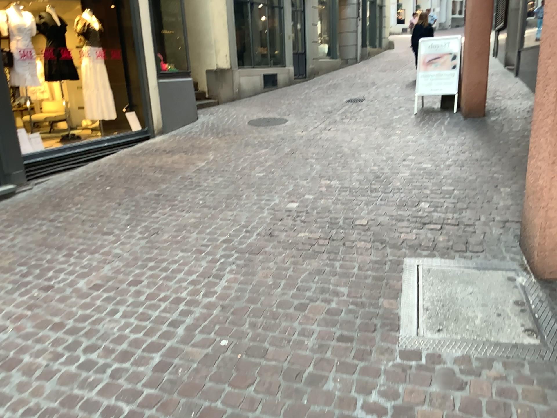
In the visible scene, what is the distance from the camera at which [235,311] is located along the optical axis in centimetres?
264

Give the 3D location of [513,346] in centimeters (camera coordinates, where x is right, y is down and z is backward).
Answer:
(112, 64, -216)

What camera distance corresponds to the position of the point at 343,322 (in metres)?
2.45

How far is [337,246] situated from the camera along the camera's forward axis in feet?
11.0

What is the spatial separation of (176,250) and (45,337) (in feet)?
3.86

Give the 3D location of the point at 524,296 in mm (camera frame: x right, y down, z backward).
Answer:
(1382, 479, -2549)

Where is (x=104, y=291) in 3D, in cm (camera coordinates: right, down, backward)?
(-110, 53, -300)

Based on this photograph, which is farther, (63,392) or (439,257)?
(439,257)

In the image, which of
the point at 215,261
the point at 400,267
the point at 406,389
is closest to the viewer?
the point at 406,389

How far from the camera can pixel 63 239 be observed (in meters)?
3.90

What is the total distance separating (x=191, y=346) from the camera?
2361 millimetres

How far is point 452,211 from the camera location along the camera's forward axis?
12.3 feet

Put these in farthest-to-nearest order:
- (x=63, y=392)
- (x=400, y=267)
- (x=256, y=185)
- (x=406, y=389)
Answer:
(x=256, y=185)
(x=400, y=267)
(x=63, y=392)
(x=406, y=389)

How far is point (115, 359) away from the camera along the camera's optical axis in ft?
7.60

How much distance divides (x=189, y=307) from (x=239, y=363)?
25.6 inches

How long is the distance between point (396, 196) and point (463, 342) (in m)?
2.11

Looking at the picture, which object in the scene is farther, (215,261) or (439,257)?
(215,261)

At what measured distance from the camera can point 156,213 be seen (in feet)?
14.4

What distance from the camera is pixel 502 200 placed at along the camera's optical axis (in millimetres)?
3861

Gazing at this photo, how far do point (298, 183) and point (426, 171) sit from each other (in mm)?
1320

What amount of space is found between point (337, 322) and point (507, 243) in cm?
148

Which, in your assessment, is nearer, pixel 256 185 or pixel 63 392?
pixel 63 392

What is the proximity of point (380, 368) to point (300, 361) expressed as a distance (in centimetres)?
37
